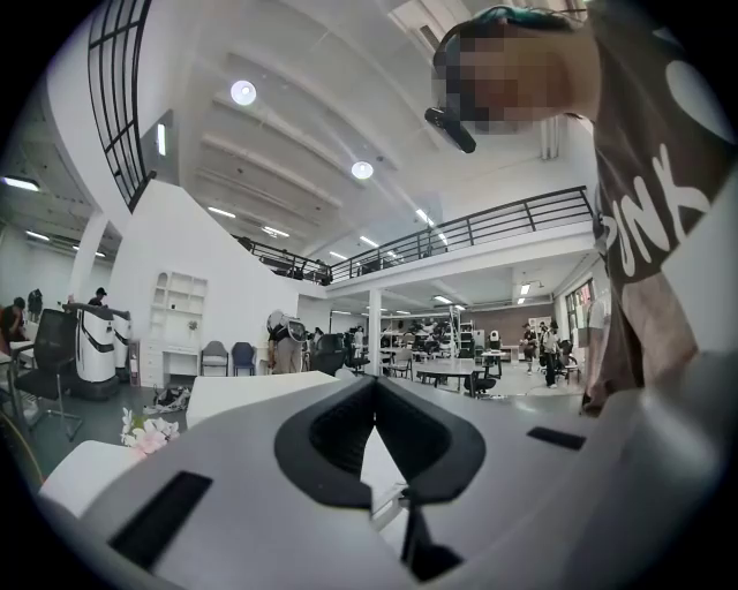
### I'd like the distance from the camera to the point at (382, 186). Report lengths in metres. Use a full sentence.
In camera coordinates, the point at (382, 186) has a depth of 5.36 meters.

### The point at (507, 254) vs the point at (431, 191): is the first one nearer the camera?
Yes

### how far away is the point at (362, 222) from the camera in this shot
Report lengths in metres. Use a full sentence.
The point at (362, 222) is at a depth of 6.99 meters.

